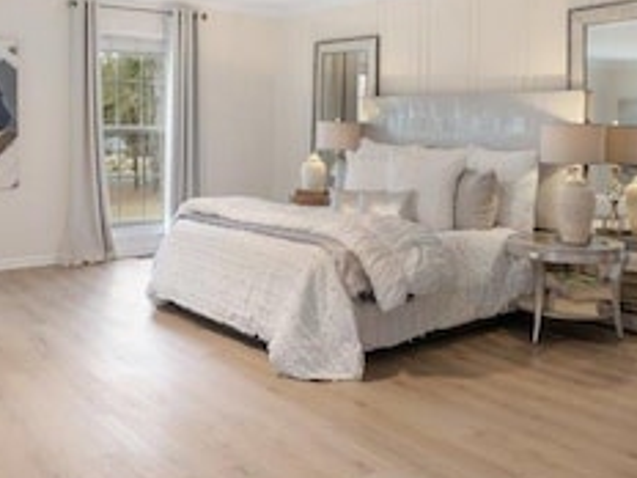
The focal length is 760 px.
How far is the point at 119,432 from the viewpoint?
315cm

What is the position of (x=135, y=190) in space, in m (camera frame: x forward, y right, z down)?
(7.05, -1.72, -0.48)

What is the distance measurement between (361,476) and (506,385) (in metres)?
1.23

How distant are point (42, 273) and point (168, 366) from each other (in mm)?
2688

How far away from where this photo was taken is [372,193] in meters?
5.22

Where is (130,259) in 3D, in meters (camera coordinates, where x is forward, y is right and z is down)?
(6.79, -1.68, 0.15)

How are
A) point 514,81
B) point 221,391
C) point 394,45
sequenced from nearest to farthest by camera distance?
point 221,391, point 514,81, point 394,45

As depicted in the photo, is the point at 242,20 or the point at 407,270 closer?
the point at 407,270

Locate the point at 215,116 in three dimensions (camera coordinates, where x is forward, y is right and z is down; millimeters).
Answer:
(7314, -1016, -1225)

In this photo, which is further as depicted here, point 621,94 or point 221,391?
point 621,94

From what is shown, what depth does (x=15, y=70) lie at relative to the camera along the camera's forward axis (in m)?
6.05

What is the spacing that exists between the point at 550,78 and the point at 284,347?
8.69ft

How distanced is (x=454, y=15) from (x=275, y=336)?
3110mm

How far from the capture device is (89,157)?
6.48 metres

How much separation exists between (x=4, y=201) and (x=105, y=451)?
3.88 meters

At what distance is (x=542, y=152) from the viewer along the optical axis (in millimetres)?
4641

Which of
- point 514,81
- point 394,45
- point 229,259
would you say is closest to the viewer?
point 229,259

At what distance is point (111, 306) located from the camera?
17.0 feet

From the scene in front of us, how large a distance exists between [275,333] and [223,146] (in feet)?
12.4

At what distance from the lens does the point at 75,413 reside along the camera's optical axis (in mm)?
3335

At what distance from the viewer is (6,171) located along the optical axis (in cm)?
615

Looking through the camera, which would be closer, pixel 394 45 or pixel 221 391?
pixel 221 391

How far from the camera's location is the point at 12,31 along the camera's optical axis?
6.00 meters
